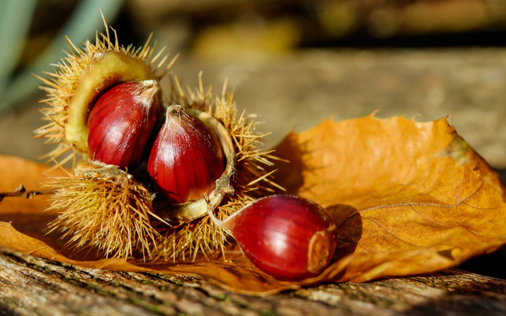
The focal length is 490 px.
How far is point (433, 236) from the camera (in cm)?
13.0
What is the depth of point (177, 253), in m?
0.146
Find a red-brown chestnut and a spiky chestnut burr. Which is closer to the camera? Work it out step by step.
Red-brown chestnut: at (284, 236), depth ≈ 12.3 cm
Spiky chestnut burr: at (74, 138), depth ≈ 15.0 cm
Compare the depths: 12.3 < 15.0
Answer: red-brown chestnut
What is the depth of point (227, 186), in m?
0.146
